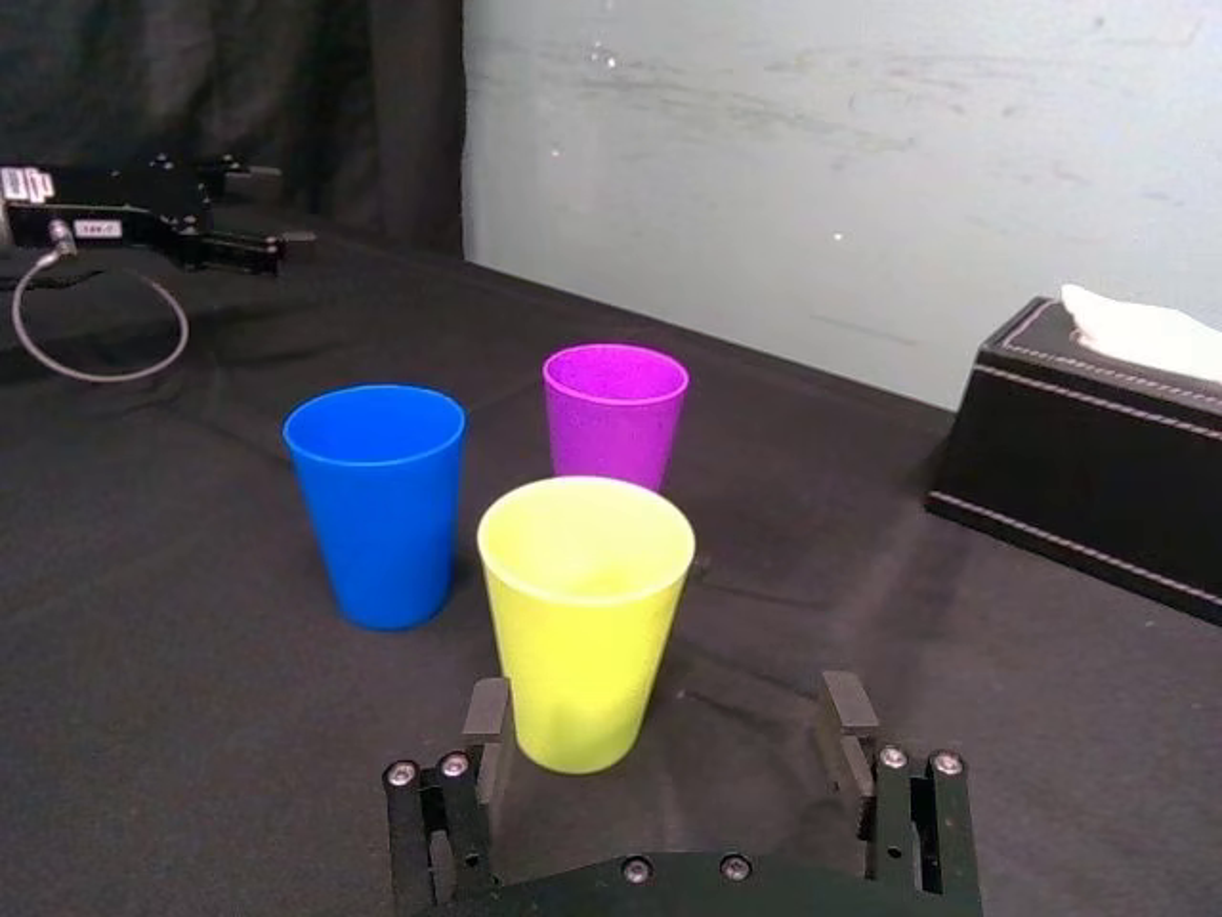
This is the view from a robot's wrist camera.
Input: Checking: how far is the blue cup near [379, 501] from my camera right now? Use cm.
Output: Somewhere near 25.7 centimetres.
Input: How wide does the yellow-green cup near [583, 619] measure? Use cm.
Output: 5.4 centimetres or so.
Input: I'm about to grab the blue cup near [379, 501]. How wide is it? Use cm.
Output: It measures about 5.6 centimetres.
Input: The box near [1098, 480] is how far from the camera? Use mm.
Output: Maybe 348 millimetres.
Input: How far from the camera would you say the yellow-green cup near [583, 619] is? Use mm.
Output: It's roughly 199 millimetres from the lens.
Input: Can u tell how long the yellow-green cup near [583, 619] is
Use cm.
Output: 9.4 centimetres end to end.
